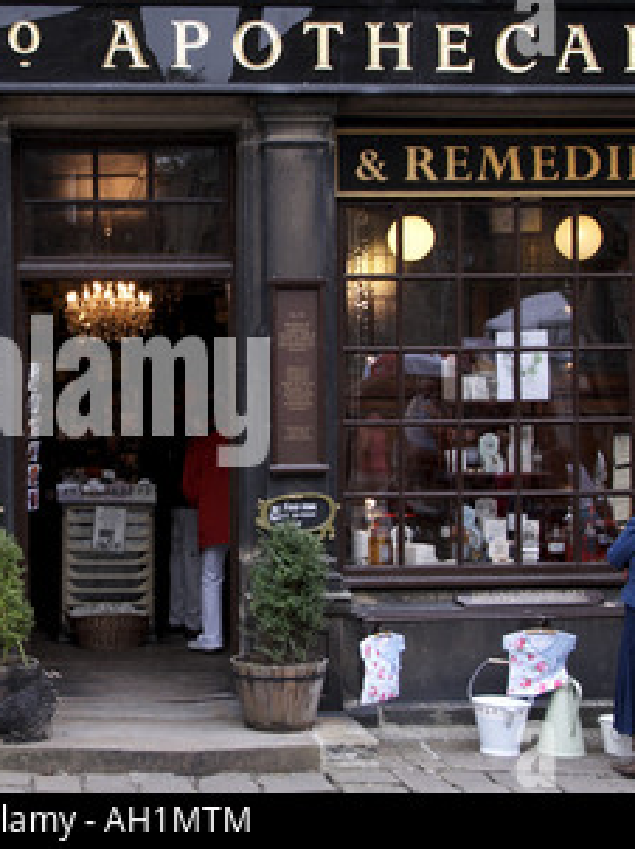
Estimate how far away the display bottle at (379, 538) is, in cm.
899.2
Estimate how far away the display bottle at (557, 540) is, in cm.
906.2
